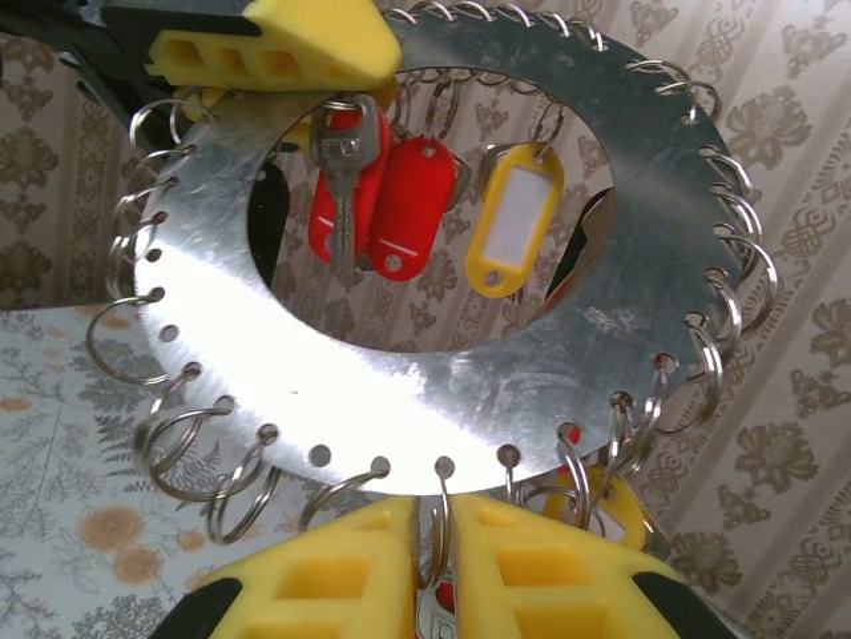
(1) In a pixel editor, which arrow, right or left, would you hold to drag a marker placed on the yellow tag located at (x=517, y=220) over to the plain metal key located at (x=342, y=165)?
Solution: Left.
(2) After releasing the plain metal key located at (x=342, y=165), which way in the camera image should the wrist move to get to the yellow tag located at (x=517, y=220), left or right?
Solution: Right.
